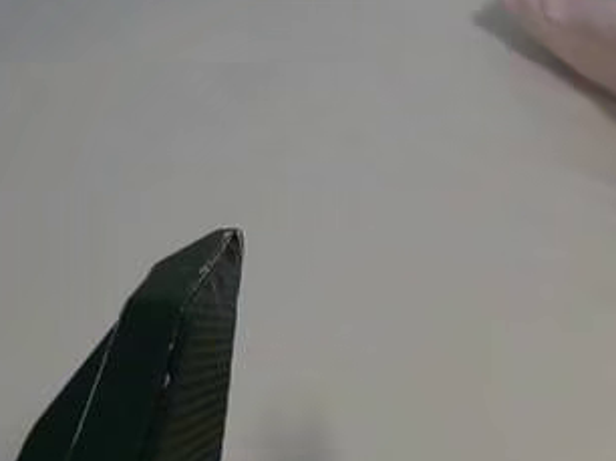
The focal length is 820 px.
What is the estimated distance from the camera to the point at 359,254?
1.435ft

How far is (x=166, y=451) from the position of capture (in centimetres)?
8.0

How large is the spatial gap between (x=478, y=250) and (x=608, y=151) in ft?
0.367

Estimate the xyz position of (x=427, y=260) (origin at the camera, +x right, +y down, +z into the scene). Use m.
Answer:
(0.064, 0.016, 0.435)

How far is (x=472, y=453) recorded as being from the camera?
37.6 centimetres

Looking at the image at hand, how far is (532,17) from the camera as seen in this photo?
19.14 inches

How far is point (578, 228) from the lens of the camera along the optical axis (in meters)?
0.444

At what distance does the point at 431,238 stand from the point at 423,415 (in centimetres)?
9.9

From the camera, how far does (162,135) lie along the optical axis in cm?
49.3

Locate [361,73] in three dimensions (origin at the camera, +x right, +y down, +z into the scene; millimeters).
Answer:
(34, -101, 518)

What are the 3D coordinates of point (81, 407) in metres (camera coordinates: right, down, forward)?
(-0.021, 0.016, 0.080)

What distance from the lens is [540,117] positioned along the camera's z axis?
49.1cm

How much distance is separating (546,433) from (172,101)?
28.9 centimetres

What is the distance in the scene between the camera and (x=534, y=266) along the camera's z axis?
43.1 centimetres

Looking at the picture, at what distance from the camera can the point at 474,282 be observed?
1.396 feet

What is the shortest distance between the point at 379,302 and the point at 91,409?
347mm

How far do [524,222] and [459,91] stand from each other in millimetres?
105

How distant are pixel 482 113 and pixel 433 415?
0.197 m
